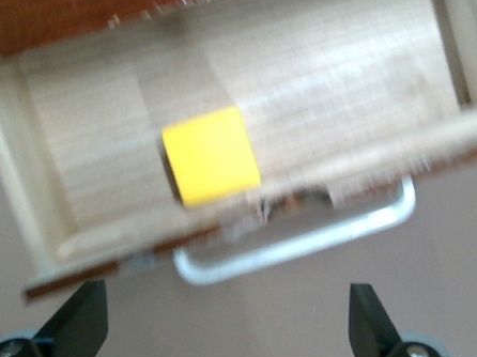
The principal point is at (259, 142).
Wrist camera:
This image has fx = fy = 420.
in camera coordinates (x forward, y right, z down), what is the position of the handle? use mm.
(417, -62, 130)
